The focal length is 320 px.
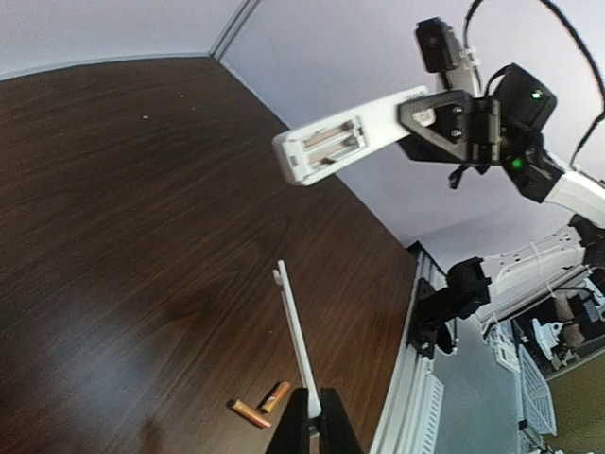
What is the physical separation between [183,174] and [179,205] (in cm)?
5.8

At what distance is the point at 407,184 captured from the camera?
70.3 cm

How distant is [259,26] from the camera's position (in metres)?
0.658

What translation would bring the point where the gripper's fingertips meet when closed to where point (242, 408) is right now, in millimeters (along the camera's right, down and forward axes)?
(-66, 109, 175)

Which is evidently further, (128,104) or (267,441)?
(128,104)

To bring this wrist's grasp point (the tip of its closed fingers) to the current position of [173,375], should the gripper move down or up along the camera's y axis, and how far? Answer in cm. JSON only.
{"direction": "down", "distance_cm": 7.4}

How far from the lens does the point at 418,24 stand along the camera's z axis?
24.8 cm

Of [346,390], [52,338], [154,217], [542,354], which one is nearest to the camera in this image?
[52,338]

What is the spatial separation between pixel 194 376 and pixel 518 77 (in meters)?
0.446

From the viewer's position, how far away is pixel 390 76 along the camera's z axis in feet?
1.997

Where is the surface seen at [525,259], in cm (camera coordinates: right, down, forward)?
(36.7, 3.9, 46.0)

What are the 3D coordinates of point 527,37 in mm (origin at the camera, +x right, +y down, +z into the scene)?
(438, -403, 455)

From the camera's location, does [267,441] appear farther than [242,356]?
No

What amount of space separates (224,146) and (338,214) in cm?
24.5

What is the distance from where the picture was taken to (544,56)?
1.496ft

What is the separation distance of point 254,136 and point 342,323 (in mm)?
368

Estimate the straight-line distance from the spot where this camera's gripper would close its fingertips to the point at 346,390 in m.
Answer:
0.314

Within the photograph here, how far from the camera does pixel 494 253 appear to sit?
2.272 ft

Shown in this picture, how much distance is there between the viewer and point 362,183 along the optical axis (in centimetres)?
74.2

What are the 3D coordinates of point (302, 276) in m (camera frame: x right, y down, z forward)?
(-0.012, 0.055, 0.441)

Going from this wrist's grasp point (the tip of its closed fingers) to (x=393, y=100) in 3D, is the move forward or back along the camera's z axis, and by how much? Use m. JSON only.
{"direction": "forward", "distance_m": 0.128}

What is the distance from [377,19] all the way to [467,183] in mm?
410

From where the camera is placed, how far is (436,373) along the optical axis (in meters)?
0.510

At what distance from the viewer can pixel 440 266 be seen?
2.515ft

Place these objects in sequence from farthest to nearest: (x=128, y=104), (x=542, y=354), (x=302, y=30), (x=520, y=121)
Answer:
(x=542, y=354)
(x=302, y=30)
(x=128, y=104)
(x=520, y=121)

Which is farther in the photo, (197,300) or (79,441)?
(197,300)

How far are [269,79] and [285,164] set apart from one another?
0.621m
